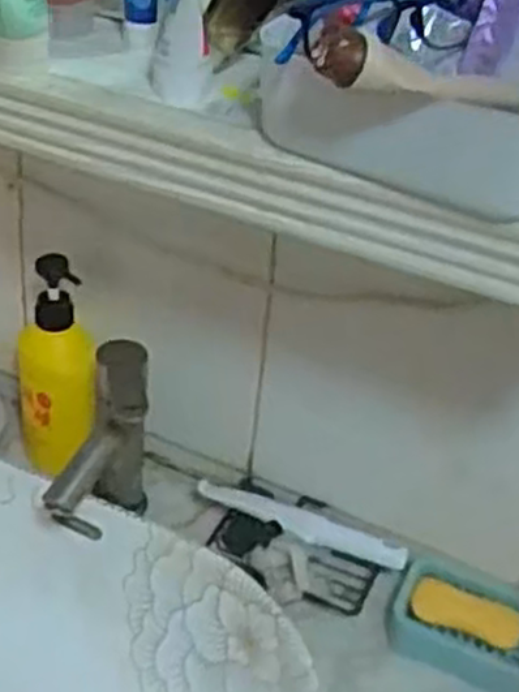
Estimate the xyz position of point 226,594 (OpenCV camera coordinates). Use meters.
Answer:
(-0.028, 0.201, 0.850)

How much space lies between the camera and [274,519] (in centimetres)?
90.7

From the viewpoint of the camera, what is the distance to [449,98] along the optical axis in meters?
0.51

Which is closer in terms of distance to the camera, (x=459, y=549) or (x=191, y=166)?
(x=191, y=166)

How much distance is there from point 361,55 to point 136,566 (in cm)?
53.7

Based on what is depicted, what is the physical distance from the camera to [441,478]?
0.88 m

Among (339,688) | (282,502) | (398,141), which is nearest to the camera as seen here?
(398,141)

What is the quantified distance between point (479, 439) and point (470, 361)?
77mm

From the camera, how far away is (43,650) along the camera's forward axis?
34.73 inches

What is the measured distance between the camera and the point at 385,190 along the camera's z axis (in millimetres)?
566

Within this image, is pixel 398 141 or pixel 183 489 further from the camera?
pixel 183 489

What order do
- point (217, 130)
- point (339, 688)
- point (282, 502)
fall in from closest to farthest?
1. point (217, 130)
2. point (339, 688)
3. point (282, 502)

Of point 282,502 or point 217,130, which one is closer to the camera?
point 217,130

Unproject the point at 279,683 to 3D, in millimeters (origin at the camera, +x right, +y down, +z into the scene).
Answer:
(14, 254, 801)

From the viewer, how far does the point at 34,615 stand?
35.13 inches

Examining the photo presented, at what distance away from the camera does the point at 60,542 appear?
90.4 cm

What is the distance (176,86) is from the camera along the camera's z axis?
2.065ft

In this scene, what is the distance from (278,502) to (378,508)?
0.09m

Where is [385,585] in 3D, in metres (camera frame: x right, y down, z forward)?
(0.106, 0.204, 0.905)

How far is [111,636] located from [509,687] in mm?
324

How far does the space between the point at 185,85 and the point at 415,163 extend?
0.17m

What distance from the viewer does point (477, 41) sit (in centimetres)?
57.4

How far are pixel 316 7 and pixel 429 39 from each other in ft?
0.25
